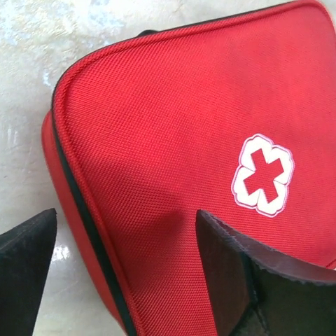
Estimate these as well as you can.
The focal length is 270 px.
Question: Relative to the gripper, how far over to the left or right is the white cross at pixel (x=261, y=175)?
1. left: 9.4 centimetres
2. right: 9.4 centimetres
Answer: 2

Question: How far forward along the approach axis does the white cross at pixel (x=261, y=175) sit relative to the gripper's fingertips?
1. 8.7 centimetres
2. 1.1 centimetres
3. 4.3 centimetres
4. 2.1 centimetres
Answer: 3

